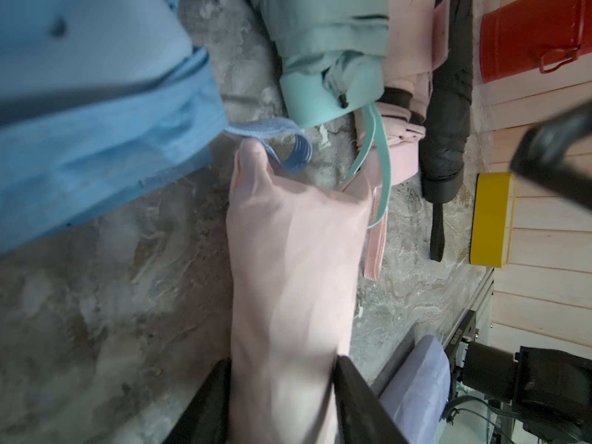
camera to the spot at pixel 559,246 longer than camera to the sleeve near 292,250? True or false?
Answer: True.
